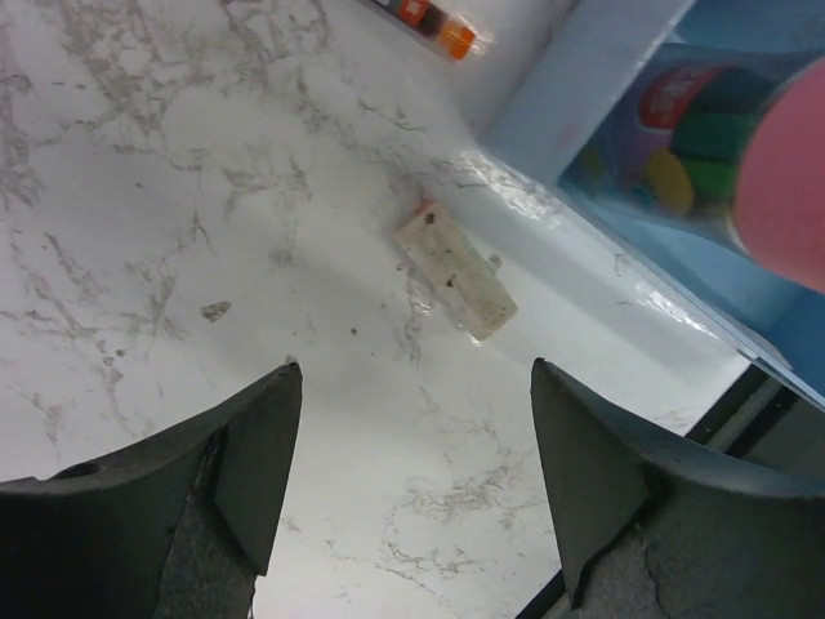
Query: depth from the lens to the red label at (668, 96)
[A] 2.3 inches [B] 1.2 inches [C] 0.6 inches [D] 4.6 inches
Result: D
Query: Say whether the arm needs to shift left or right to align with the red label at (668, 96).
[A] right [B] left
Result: A
